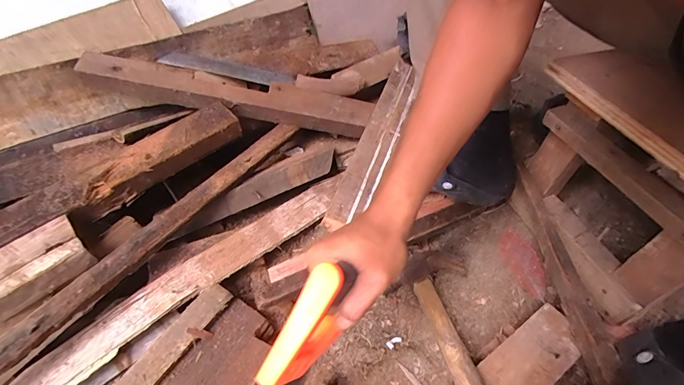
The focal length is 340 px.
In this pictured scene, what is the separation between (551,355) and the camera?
0.414 meters

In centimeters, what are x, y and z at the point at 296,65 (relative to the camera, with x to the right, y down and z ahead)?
(-9.0, -25.0, 68.1)

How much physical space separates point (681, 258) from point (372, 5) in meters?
0.776

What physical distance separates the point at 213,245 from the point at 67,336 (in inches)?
8.10

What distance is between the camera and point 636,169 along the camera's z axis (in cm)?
39.4

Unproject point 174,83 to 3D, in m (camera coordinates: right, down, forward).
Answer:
(-0.263, -0.172, 0.542)

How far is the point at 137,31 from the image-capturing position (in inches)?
24.14

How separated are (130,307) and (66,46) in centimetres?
44.5

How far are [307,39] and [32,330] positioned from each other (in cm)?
67.3

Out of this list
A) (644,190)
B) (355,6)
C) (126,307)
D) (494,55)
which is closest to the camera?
(494,55)

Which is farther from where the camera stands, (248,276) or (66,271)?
(248,276)

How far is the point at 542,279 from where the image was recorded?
0.515 m

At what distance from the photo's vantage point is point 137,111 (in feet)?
1.988

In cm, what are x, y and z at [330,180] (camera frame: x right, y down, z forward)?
(-2.1, -2.2, 61.6)

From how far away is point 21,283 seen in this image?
1.273 ft

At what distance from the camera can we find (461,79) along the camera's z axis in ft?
1.069

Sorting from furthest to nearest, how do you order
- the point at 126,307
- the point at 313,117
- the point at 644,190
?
the point at 313,117
the point at 126,307
the point at 644,190

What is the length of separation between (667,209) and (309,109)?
1.618 ft

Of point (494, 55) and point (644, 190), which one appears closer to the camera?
point (494, 55)

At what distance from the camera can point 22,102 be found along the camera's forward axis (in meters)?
0.528

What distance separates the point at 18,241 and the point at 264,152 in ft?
1.091

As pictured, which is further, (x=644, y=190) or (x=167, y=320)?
(x=167, y=320)

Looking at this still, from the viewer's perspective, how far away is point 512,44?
322 millimetres
